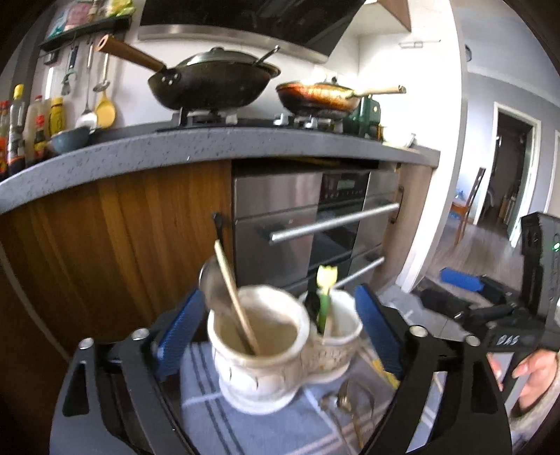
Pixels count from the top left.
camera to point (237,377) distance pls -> approximately 14.8 centimeters
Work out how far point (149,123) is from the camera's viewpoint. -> approximately 63.0 centimeters
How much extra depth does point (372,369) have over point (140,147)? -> approximately 4.4 centimeters
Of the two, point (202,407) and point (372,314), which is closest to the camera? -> point (372,314)
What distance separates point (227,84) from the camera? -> approximately 40.8 centimeters
